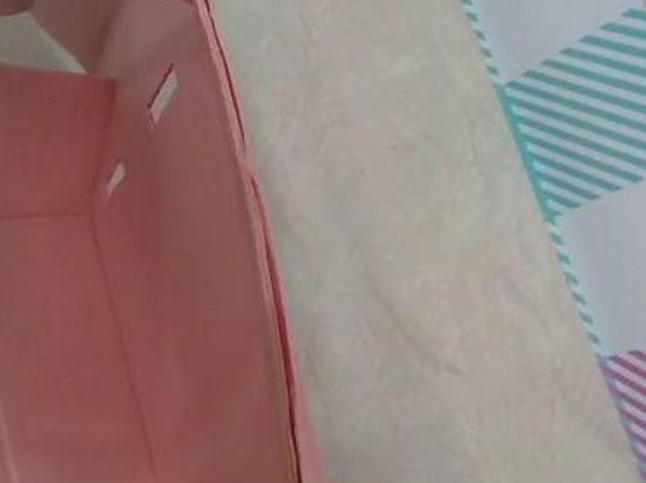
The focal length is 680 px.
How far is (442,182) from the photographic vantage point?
334 mm

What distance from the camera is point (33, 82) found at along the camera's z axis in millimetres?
164

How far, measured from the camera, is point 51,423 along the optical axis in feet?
0.584

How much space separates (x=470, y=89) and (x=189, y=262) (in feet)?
0.860

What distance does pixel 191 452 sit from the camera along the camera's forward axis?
0.560 ft

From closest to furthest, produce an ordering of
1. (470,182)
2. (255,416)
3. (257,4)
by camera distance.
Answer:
(255,416), (257,4), (470,182)

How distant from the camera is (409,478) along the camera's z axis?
0.835ft

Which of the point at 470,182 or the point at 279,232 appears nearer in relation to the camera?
the point at 279,232

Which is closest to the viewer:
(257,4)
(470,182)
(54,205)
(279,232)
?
(54,205)

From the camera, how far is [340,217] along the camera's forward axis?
0.280 meters

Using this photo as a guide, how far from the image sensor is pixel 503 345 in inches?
12.61

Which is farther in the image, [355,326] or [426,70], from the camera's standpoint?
[426,70]

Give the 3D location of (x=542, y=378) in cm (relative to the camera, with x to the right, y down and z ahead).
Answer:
(10.6, 6.7, 33.1)

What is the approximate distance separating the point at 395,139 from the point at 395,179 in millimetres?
22

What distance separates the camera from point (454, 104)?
365mm

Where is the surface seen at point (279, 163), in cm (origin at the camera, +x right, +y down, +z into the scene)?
(-1.7, -3.0, 26.9)

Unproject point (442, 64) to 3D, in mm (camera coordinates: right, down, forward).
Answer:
(63, -93, 371)

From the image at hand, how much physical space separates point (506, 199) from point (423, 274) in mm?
90

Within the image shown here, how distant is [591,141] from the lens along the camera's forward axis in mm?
388

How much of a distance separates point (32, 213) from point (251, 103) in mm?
106

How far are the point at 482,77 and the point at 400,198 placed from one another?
0.123 metres

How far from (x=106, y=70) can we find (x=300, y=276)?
10.9cm

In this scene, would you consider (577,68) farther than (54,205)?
Yes
